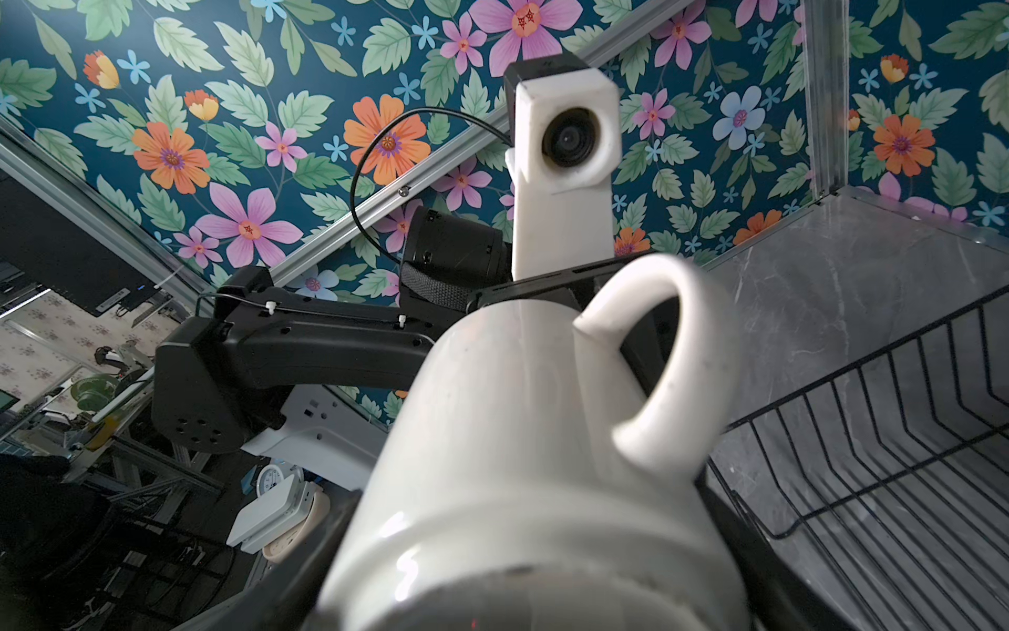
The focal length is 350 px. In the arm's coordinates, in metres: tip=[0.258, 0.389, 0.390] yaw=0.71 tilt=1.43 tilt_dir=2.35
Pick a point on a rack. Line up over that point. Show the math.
Rack: at (863, 469)
Where the gripper would land: below the picture
Offset right in the picture ≈ 0.193 m
Offset up in the picture ≈ 0.154 m
Picture right, in the arm's axes = (cos(yaw), sin(yaw)) = (cos(0.71), sin(0.71)) = (0.758, 0.652)
Picture up, in the arm's axes = (-sin(yaw), cos(yaw)) = (-0.652, 0.758)
Move = offset right × picture right + offset up × picture up = 0.193 × (0.758, 0.652) + 0.154 × (-0.652, 0.758) = (0.046, 0.243) m
Target = tip + move = (0.258, 0.389) + (0.046, 0.243) = (0.304, 0.632) m
Distance to move = √(0.046² + 0.243²) = 0.247 m
Lined up already (within 0.02 m)? 0.247 ≥ 0.02, so no
